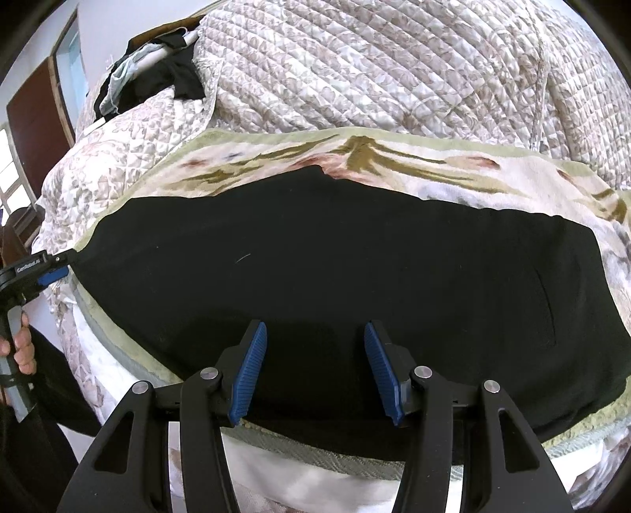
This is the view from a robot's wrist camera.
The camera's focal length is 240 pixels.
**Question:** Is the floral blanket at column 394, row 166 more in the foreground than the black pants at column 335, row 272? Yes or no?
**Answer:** No

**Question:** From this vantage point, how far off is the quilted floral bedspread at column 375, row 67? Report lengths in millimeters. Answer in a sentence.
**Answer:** The quilted floral bedspread at column 375, row 67 sits 358 mm from the camera.

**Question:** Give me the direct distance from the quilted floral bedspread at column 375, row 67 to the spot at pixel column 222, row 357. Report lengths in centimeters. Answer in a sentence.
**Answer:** The spot at pixel column 222, row 357 lies at a distance from the quilted floral bedspread at column 375, row 67 of about 53.7 cm.

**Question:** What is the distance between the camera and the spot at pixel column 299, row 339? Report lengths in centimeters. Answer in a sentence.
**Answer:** Relative to the camera, the spot at pixel column 299, row 339 sits at a depth of 12.6 cm.

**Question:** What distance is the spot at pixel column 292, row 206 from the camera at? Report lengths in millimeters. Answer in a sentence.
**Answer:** Looking through the camera, the spot at pixel column 292, row 206 is about 211 mm away.

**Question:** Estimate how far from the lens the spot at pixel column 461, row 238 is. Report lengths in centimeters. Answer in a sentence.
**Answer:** The camera is separated from the spot at pixel column 461, row 238 by 15.6 cm.

